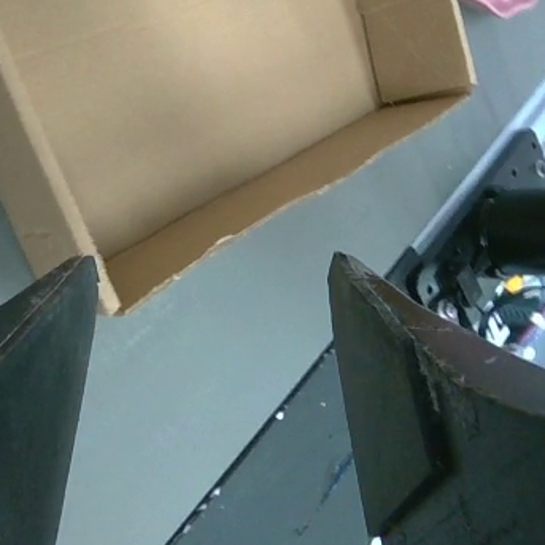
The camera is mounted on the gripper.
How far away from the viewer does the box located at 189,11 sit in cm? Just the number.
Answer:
31.6
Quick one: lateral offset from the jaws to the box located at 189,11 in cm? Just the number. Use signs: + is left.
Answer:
+1.2
